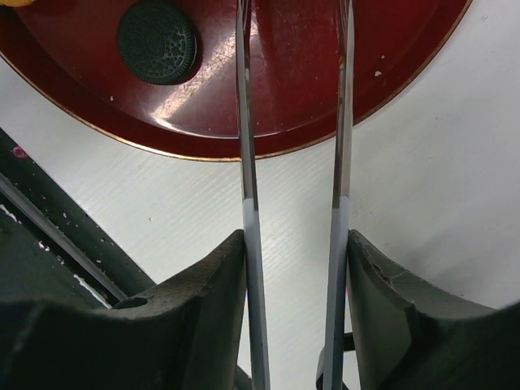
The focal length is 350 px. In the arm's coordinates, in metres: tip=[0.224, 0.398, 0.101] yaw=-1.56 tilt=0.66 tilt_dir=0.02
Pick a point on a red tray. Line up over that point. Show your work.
Red tray: pixel (51, 36)
Spot straight below the gripper: (298, 190)
Offset right in the picture ≈ -0.149 m
Offset up in the picture ≈ 0.096 m
Picture right, in the arm's axes = (cos(yaw), sin(yaw)) = (cos(-1.56), sin(-1.56)) = (0.011, -1.000)
Picture up, in the arm's axes = (-sin(yaw), cos(yaw)) = (1.000, 0.011)
Move = offset right × picture right + offset up × picture up = -0.149 × (0.011, -1.000) + 0.096 × (1.000, 0.011) = (0.094, 0.150) m
Target = tip + move = (0.224, 0.398) + (0.094, 0.150) = (0.318, 0.548) m
Distance to move = √(0.094² + 0.150²) = 0.177 m
Lined up to begin with (within 0.02 m)? 0.177 ≥ 0.02, so no
